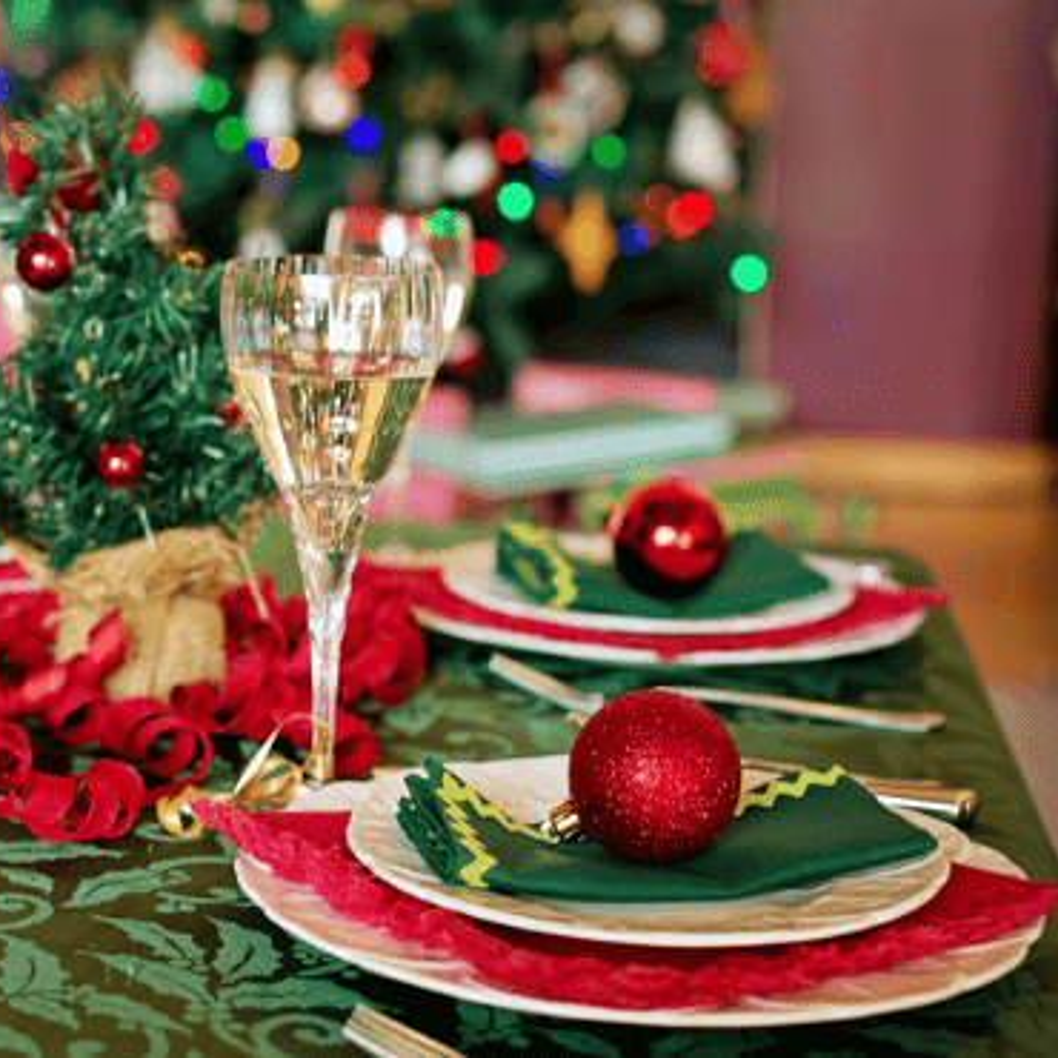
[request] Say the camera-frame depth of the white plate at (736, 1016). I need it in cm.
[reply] From the viewpoint of this photo, the white plate at (736, 1016) is 75.9 cm away.
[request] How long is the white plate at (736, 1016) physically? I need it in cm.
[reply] Tip to tip, the white plate at (736, 1016) measures about 23.8 cm.
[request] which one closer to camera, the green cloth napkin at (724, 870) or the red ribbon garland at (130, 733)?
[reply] Weighing the green cloth napkin at (724, 870) against the red ribbon garland at (130, 733) for camera distance, the nearer is the green cloth napkin.
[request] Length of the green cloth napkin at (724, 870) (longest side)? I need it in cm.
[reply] The maximum extent of the green cloth napkin at (724, 870) is roughly 17.3 cm.
